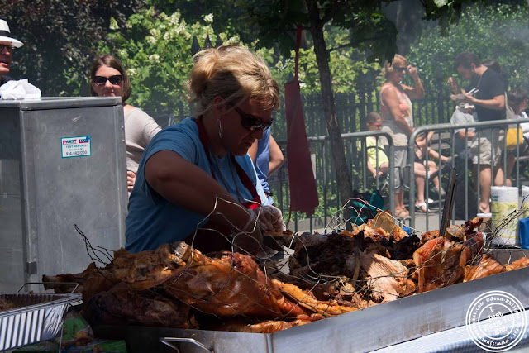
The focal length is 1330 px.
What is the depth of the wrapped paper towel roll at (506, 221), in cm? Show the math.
Endpoints: (504, 186), (504, 245)
Physical size: about 34.5 cm
Size in the image = 245 - 186 = 59 px
Depth = focal length * physical size / size in the image = 1330 * 34.5 / 59 = 777.7 cm
